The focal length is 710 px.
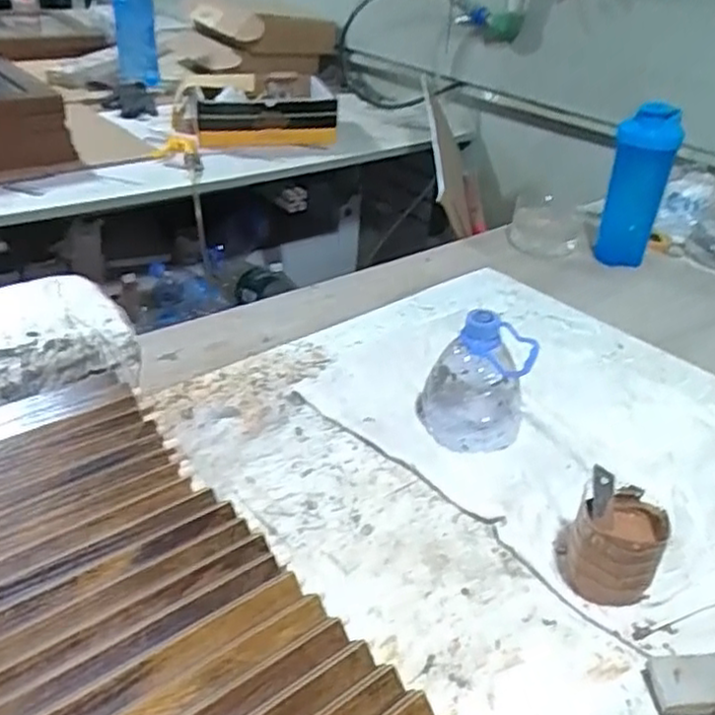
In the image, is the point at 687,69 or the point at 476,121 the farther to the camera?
the point at 476,121

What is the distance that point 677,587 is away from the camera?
0.549m

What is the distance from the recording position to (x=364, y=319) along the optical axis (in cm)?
89.7

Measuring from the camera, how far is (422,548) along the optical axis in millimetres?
579

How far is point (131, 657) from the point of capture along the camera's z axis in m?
0.420

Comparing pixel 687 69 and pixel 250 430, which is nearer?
pixel 250 430

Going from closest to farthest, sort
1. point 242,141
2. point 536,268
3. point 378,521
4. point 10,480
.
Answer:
1. point 10,480
2. point 378,521
3. point 536,268
4. point 242,141

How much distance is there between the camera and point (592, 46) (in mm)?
1350

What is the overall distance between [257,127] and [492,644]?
128.8 cm

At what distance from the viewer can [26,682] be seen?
40.3 centimetres

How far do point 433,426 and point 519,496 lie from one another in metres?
0.117

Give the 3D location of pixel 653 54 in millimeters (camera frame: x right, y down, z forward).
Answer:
(570, -583, 1368)

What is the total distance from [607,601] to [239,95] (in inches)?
50.01

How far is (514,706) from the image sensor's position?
0.469 m

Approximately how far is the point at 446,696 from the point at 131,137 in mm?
1759

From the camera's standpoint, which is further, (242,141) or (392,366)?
(242,141)

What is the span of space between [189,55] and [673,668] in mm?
2071

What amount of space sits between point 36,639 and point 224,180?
1140 mm

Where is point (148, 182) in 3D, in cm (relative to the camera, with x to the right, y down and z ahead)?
(-41.3, -34.5, 140.3)

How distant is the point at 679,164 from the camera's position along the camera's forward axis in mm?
1190

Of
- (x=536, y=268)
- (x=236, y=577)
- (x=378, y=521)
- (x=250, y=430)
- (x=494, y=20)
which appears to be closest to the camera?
(x=236, y=577)

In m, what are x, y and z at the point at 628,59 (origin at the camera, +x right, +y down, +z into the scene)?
(0.523, -0.575, 1.371)

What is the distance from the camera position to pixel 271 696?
0.411m
